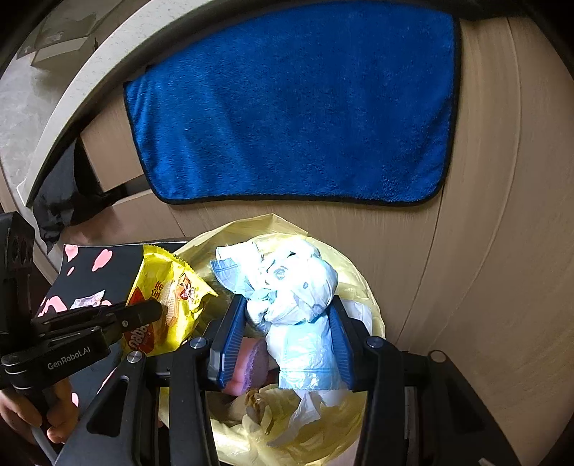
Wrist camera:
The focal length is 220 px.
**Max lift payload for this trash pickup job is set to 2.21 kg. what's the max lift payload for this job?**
The max lift payload is 2.21 kg.

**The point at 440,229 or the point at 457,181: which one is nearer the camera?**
the point at 457,181

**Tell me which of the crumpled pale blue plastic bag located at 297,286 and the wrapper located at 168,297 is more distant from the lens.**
the wrapper

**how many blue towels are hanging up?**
Just one

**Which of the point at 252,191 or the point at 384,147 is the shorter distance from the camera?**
the point at 384,147

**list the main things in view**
A bin with a pale yellow liner and trash in it, a crumpled pale blue plastic item, a yellow wrapper, a blue towel with dark edging, a dark cloth with pink spots, and black grippers.

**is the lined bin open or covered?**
It's open at the top, with trash visible inside.

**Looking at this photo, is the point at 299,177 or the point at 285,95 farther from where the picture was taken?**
the point at 299,177

